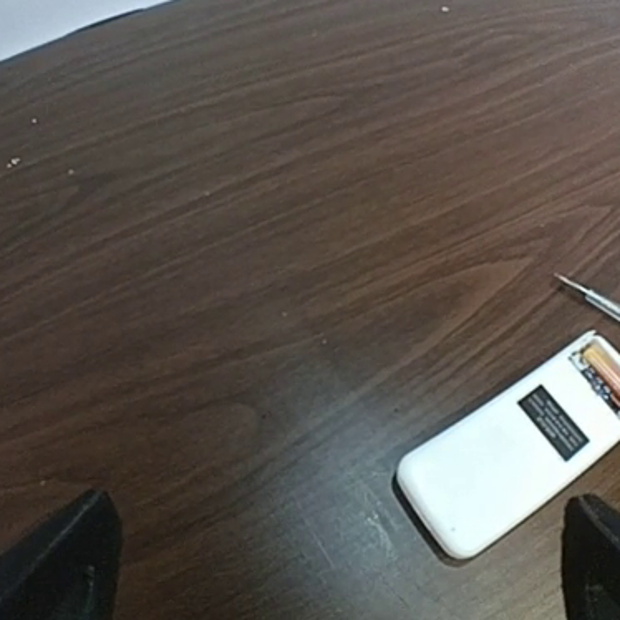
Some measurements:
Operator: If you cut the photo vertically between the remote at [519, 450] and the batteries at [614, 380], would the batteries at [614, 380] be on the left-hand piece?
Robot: No.
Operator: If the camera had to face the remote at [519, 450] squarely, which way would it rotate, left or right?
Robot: Right.
